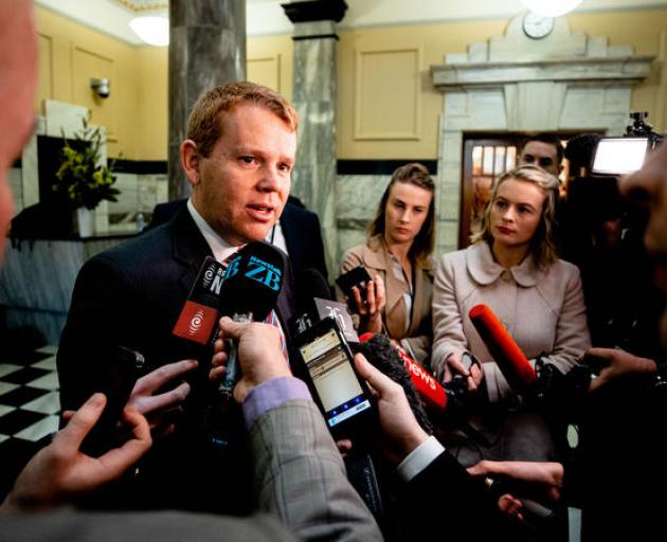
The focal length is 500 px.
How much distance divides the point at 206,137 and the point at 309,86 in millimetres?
4979

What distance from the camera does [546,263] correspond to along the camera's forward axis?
1.91 m

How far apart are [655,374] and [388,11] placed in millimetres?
5535

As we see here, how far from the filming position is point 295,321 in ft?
3.42

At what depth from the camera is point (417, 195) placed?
2.35 metres

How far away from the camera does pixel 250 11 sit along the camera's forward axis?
6.32 meters

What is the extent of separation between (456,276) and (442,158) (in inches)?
167

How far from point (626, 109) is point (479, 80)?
1.56 metres

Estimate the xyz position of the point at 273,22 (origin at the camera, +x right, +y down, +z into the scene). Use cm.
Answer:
(-75, -310, 628)

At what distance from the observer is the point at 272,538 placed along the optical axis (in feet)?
1.20

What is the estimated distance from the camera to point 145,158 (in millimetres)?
7211

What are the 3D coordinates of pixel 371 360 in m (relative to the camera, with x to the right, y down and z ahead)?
(0.08, 0.18, 1.01)

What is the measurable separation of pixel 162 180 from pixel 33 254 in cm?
286

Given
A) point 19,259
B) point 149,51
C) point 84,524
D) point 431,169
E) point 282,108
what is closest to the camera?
point 84,524

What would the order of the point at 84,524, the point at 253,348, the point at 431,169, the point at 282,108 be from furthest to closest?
the point at 431,169
the point at 282,108
the point at 253,348
the point at 84,524

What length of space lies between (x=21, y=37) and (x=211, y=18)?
3432 mm

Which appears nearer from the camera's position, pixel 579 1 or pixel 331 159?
pixel 579 1

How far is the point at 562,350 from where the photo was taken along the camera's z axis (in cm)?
180

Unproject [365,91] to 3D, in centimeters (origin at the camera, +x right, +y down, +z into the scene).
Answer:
(39, -217, 608)

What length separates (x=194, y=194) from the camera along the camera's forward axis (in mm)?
1354

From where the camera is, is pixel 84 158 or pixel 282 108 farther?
pixel 84 158

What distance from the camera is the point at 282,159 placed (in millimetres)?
1303
